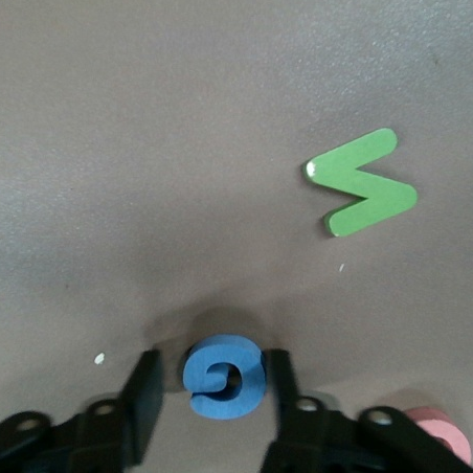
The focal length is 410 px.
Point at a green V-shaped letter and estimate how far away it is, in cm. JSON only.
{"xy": [362, 183], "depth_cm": 13.7}
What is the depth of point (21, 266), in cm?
15.2
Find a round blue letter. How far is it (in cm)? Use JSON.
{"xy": [224, 377], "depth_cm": 15.2}
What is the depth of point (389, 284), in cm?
15.1
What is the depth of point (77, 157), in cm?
14.5
